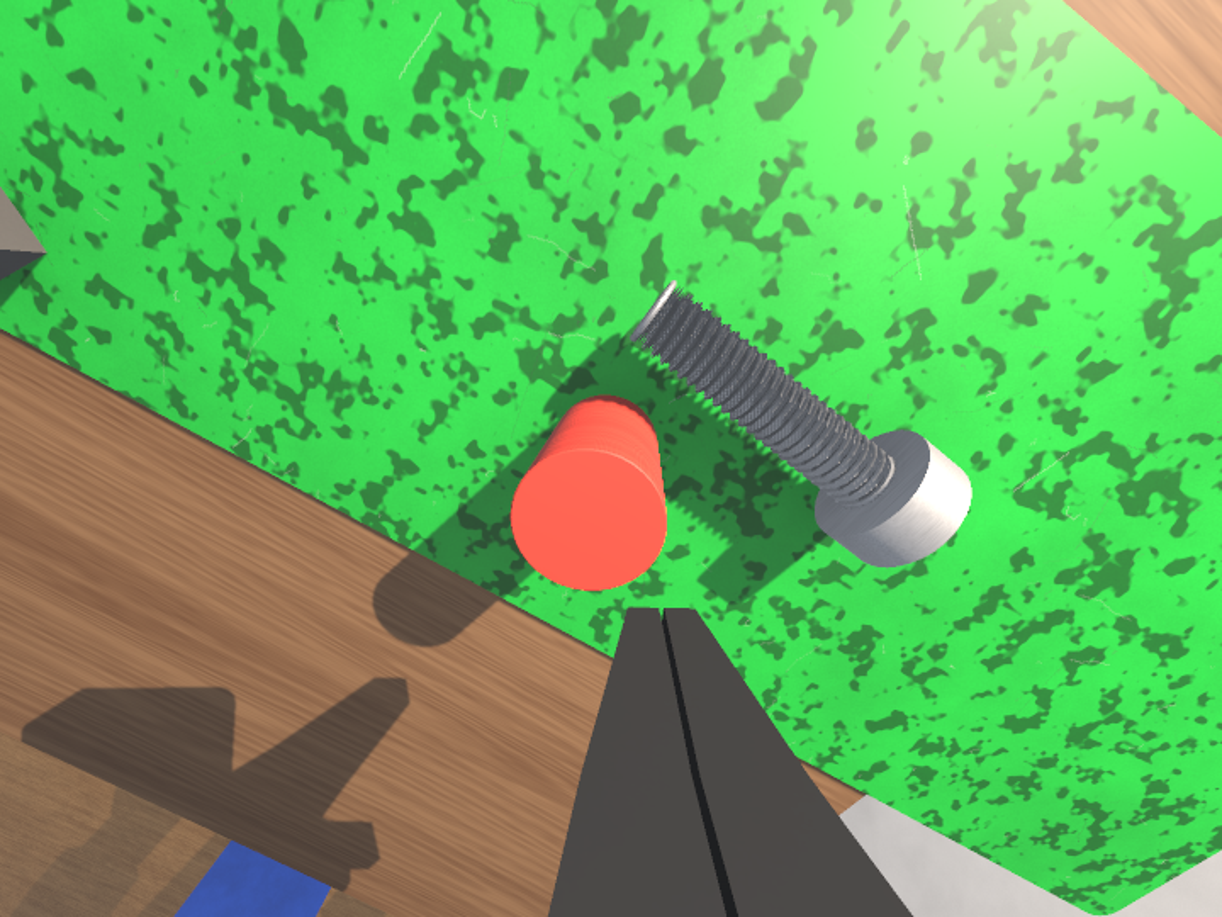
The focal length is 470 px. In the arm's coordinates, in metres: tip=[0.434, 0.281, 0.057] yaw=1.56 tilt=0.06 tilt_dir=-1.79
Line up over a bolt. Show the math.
Bolt: at (863, 479)
Spot straight below the gripper: (649, 472)
Offset right in the image ~ 0.057 m
Offset up in the image ~ 0.011 m
Image right, in the arm's axes = (cos(yaw), sin(yaw)) = (cos(1.56), sin(1.56)) = (0.011, 1.000)
Image up, in the arm's axes = (-sin(yaw), cos(yaw)) = (-1.000, 0.011)
Move = offset right * image right + offset up * image up = 0.057 * (0.011, 1.000) + 0.011 * (-1.000, 0.011) = (-0.010, 0.057) m
Target = tip + move = (0.434, 0.281) + (-0.010, 0.057) = (0.424, 0.338) m
Length of the move = sqrt((-0.010)**2 + 0.057**2) = 0.058 m
Lined up before the move (within 0.02 m)? 0.058 >= 0.02, so no
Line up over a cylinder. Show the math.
Cylinder: at (593, 498)
Spot straight below the gripper: (649, 472)
Offset right in the image ~ -0.014 m
Offset up in the image ~ 0.015 m (measured parallel to the ground, though from here the point appears below the landing spot)
Image right, in the arm's axes = (cos(yaw), sin(yaw)) = (cos(1.56), sin(1.56)) = (0.011, 1.000)
Image up, in the arm's axes = (-sin(yaw), cos(yaw)) = (-1.000, 0.011)
Move = offset right * image right + offset up * image up = -0.014 * (0.011, 1.000) + 0.015 * (-1.000, 0.011) = (-0.015, -0.014) m
Target = tip + move = (0.434, 0.281) + (-0.015, -0.014) = (0.419, 0.267) m
Length of the move = sqrt((-0.015)**2 + (-0.014)**2) = 0.021 m
Lined up before the move (within 0.02 m)? 0.021 >= 0.02, so no
